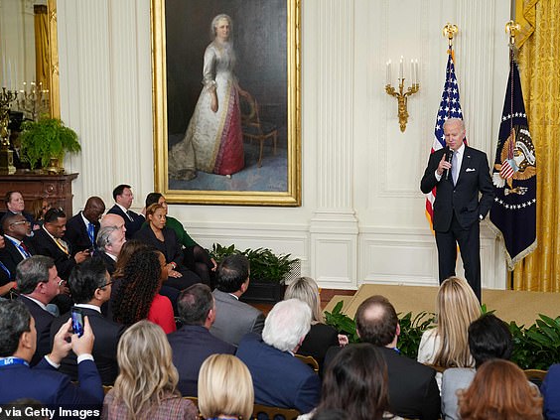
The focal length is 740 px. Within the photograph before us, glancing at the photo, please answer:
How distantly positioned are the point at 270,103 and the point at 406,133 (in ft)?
5.47

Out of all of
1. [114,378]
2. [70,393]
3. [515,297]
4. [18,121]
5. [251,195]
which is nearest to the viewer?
[70,393]

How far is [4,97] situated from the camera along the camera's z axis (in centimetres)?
962

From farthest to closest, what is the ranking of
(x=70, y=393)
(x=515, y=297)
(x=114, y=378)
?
(x=515, y=297), (x=114, y=378), (x=70, y=393)

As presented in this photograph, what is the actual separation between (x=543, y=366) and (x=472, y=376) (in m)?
1.71

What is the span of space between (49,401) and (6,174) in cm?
670

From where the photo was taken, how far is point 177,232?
8057 mm

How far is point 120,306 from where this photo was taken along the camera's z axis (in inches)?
169

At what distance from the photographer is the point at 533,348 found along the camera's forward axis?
4767 millimetres

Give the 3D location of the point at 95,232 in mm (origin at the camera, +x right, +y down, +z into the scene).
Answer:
(-1948, 241, 7767)

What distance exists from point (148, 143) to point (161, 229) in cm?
224

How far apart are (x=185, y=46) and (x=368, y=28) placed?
2255 mm

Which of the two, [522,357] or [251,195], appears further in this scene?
[251,195]

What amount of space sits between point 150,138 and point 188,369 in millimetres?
6135

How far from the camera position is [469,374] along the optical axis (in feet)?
10.8

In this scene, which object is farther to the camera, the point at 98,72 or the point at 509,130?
the point at 98,72

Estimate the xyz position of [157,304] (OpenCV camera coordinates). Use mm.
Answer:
(-750, 577, 4492)

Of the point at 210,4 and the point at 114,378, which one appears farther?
the point at 210,4

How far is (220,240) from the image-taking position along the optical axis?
9176 mm

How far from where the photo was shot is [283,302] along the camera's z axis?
12.4 feet

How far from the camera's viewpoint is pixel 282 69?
8.76 metres

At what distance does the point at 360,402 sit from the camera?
2627 mm

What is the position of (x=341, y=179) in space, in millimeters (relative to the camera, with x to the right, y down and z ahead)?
(724, -365, 8723)
